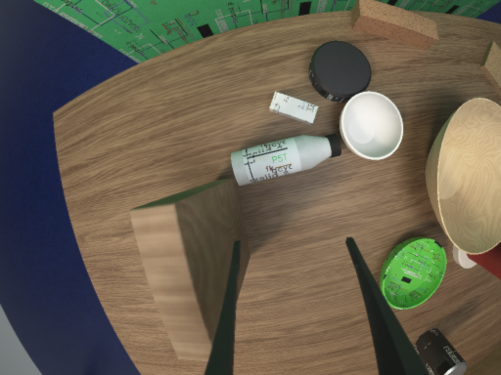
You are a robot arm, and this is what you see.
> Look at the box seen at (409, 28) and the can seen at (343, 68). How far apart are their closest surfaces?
5 centimetres.
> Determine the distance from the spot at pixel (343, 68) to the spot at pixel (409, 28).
14 centimetres.
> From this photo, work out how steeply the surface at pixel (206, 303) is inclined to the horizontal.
90°.
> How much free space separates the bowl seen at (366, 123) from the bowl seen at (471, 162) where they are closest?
4 centimetres.
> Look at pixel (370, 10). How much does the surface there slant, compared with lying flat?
0°.
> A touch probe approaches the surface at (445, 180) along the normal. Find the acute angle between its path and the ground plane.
90°.
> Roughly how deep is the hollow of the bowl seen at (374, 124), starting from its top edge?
4 centimetres.
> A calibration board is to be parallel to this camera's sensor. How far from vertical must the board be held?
81°.
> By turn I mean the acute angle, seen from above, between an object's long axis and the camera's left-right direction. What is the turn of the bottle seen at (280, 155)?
14°.
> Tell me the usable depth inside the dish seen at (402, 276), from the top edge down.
3 centimetres.
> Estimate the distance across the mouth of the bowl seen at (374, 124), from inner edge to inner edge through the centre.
8 centimetres.
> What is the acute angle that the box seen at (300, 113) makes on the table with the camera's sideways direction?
19°.
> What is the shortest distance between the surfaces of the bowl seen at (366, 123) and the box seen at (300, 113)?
3 centimetres.
